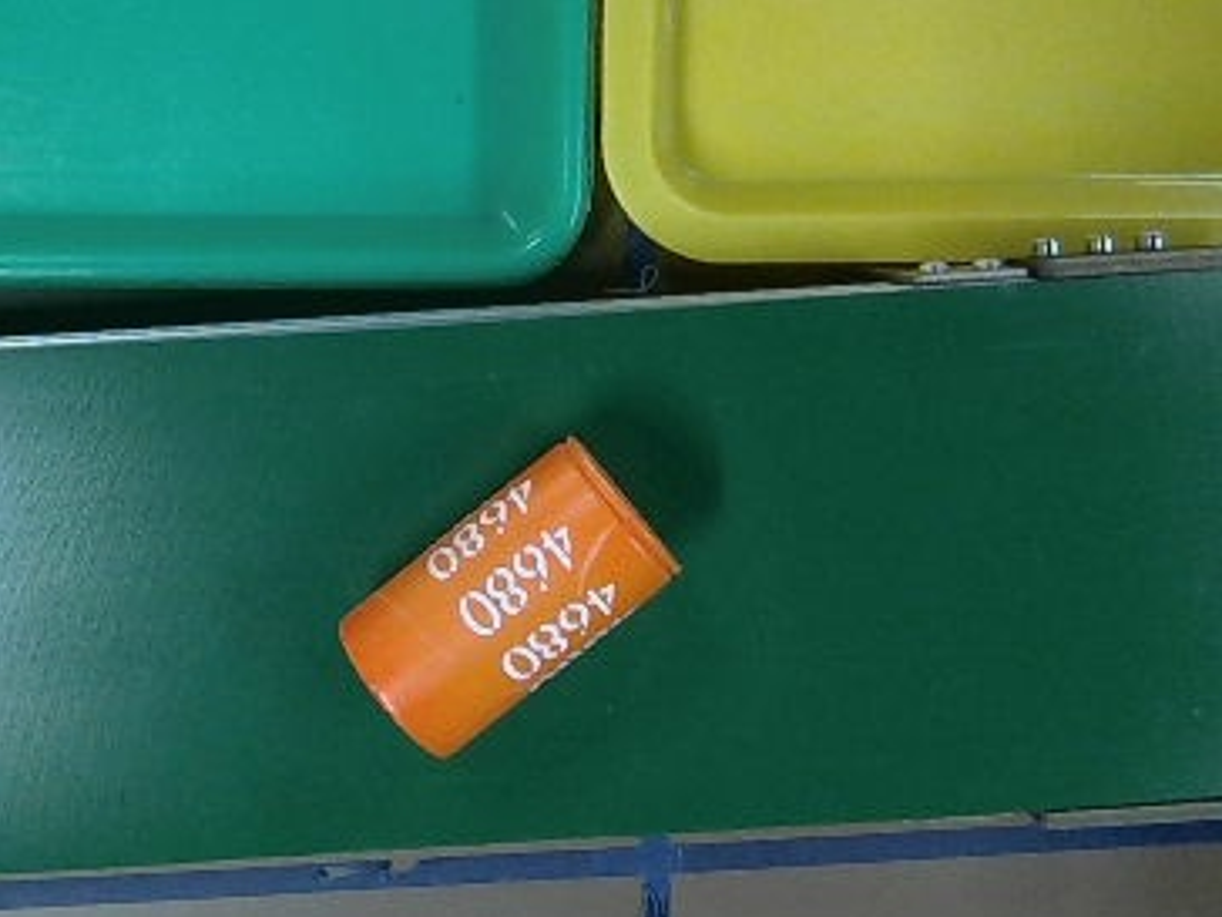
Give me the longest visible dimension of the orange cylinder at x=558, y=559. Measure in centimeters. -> 8 cm
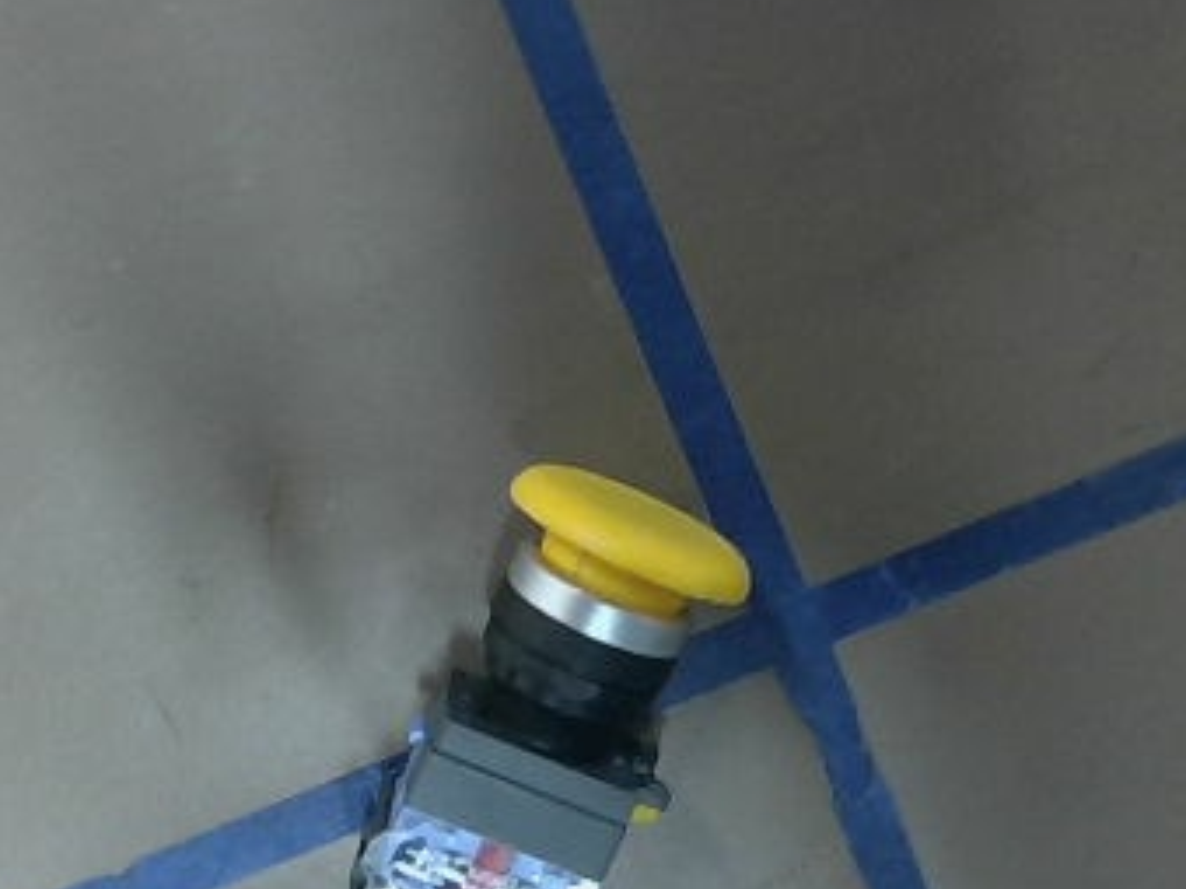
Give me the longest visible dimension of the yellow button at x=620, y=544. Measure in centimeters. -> 4 cm
